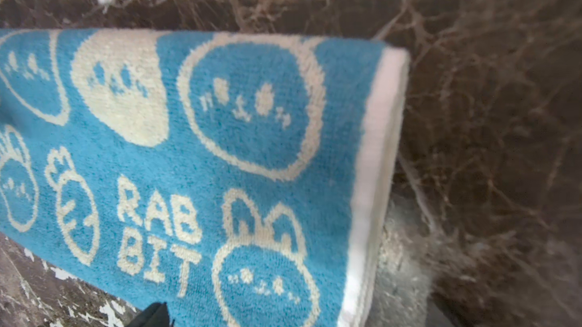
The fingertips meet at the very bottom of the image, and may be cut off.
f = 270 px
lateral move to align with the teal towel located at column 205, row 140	3 cm left.
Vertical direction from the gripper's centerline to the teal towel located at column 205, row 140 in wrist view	Up.
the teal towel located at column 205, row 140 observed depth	9 cm.
